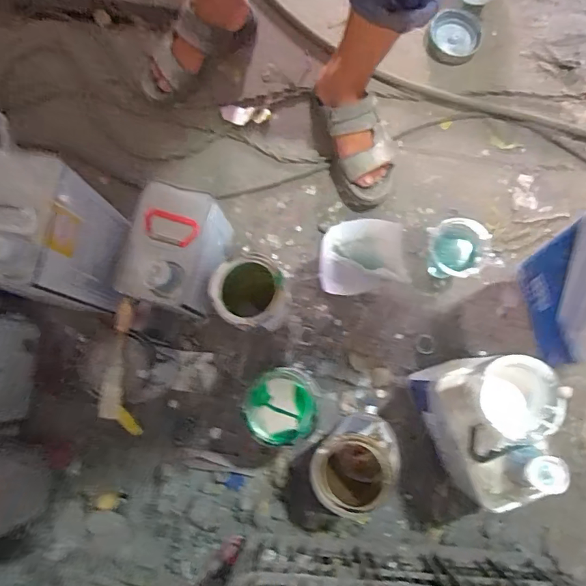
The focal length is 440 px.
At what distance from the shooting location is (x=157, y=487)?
2.266ft

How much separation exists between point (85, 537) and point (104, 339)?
12.43 inches

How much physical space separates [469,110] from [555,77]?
18.7cm

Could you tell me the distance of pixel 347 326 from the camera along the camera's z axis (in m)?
0.73

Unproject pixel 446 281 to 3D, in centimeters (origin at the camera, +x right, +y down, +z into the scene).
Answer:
(26.5, -1.9, 75.3)

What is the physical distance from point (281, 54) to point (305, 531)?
2.748ft

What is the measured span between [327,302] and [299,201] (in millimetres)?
189

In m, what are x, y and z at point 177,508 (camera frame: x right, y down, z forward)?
(-0.183, 0.343, 0.691)

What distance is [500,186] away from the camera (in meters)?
0.79

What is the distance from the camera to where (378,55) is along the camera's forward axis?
25.65 inches

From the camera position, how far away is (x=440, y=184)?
78.7 cm

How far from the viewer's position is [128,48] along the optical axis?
899 millimetres

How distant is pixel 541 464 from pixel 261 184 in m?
0.59

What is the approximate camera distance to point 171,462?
0.70m

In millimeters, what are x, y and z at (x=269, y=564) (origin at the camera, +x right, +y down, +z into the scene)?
(-32, 368, 589)

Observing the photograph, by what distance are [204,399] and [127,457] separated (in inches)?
6.61

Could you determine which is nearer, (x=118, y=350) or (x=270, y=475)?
(x=118, y=350)

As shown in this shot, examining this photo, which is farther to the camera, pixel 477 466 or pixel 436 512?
pixel 436 512

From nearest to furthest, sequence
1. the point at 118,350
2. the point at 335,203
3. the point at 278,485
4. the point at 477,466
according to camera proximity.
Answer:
the point at 477,466
the point at 118,350
the point at 278,485
the point at 335,203

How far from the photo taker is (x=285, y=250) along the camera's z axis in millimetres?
763

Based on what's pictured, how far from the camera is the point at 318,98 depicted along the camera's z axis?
2.623ft

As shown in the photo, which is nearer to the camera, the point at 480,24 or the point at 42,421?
the point at 42,421

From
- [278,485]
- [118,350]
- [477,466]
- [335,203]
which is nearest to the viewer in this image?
[477,466]
